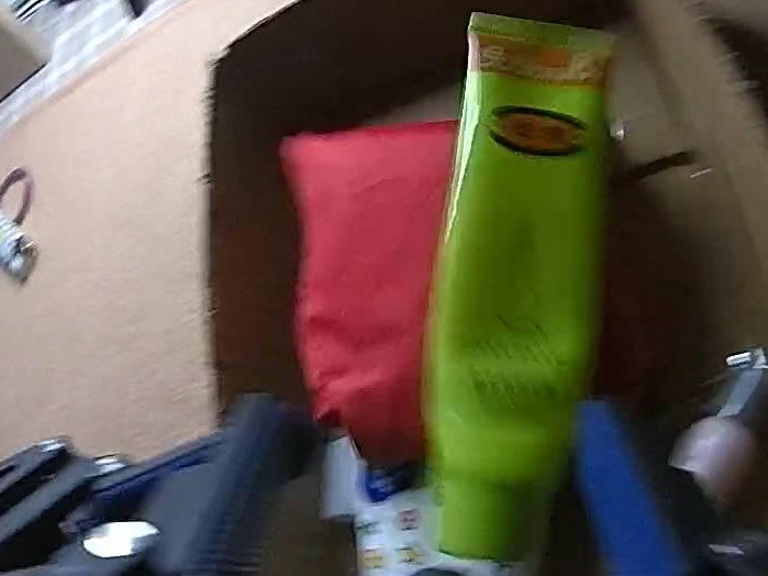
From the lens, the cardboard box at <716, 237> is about 212 mm away.
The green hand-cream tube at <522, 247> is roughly 40 mm across.
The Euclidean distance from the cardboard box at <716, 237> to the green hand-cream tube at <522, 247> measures 88 mm.
